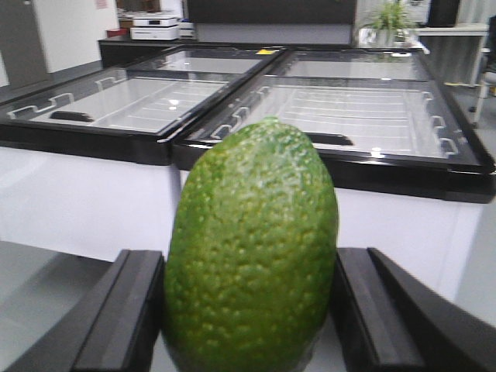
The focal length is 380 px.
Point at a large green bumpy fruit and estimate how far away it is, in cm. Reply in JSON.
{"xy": [250, 261], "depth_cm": 10.4}
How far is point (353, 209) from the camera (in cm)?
101.0
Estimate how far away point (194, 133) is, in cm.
114.7
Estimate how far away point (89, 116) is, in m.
1.297
